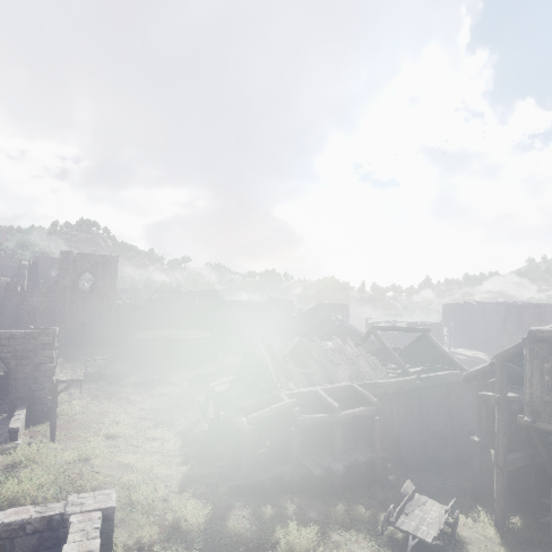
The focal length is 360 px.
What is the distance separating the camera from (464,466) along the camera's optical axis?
21.4 m

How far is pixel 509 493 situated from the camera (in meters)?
18.0

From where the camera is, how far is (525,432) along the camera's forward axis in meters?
15.8

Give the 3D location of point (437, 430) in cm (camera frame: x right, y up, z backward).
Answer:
(1025, -987, -2197)

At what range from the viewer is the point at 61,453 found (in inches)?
667

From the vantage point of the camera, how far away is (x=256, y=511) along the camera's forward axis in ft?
46.1

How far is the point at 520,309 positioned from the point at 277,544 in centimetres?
3973

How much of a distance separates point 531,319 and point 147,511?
42030 mm

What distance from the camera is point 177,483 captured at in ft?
51.6

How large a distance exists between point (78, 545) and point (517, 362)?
18.1 metres

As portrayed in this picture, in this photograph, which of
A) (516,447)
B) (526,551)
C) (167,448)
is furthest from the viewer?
(167,448)

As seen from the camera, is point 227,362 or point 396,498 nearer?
point 396,498

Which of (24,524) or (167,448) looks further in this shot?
(167,448)

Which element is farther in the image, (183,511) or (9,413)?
(9,413)

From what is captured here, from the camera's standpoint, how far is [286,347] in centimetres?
2329

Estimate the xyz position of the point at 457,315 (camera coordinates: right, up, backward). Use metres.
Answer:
(29.32, -6.52, -56.43)

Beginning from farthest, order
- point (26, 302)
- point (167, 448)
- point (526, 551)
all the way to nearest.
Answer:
point (26, 302), point (167, 448), point (526, 551)

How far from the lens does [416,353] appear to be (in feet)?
94.4

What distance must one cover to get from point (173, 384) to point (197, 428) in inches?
372

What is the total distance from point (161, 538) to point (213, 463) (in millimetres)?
6919

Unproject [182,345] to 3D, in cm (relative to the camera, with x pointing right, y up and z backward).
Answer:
(-1008, -781, -3991)

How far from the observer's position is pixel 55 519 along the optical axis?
33.3ft

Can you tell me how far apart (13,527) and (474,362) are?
151 feet
